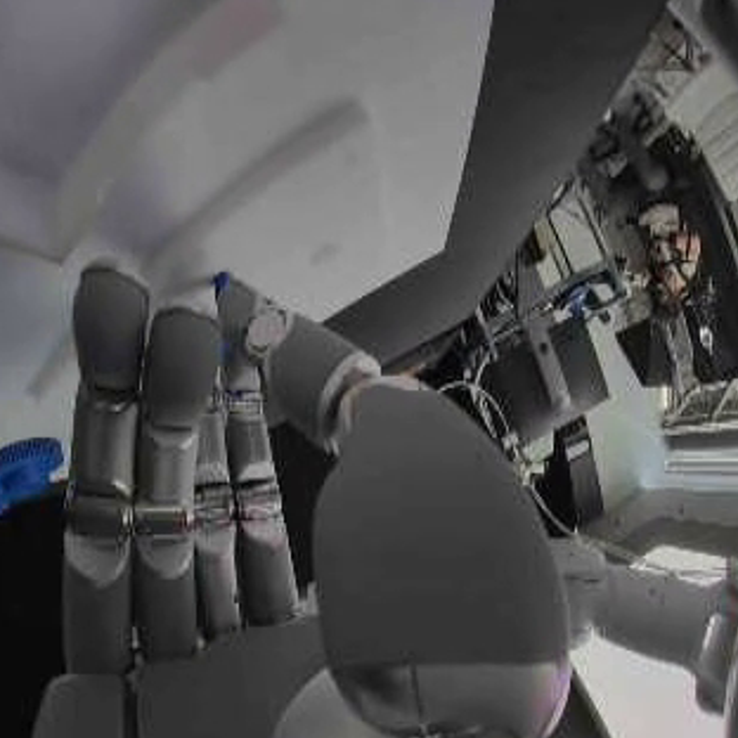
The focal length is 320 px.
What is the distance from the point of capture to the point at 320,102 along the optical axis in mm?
87

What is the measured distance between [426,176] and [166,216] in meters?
0.12

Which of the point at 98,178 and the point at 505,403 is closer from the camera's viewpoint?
the point at 98,178

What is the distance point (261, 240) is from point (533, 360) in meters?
1.31

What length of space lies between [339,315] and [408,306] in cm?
11.0

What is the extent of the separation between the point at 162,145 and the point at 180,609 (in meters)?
0.10

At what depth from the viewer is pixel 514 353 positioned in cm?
127.0

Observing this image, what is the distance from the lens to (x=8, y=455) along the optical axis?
107 millimetres

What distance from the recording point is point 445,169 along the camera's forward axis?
0.15m

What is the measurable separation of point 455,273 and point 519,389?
3.448 feet

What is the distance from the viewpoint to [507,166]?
183 mm

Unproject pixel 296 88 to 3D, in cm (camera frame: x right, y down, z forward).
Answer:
(-1.7, -6.5, 7.9)

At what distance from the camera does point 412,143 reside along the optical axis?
0.12 meters

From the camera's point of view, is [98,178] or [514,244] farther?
[514,244]

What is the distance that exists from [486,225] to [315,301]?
0.15 metres

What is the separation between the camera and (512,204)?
0.24m

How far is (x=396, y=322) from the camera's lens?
0.41 m

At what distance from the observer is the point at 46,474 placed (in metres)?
0.14

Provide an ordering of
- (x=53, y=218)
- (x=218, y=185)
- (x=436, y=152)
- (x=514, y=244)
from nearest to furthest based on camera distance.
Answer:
(x=53, y=218) → (x=218, y=185) → (x=436, y=152) → (x=514, y=244)

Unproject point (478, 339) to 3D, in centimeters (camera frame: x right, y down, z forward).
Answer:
(44.1, -10.1, 126.9)

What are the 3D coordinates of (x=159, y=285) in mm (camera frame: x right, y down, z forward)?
(-81, -30, 108)

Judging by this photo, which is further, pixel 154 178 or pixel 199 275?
pixel 199 275

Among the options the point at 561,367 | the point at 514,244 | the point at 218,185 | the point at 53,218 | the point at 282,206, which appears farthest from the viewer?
the point at 561,367
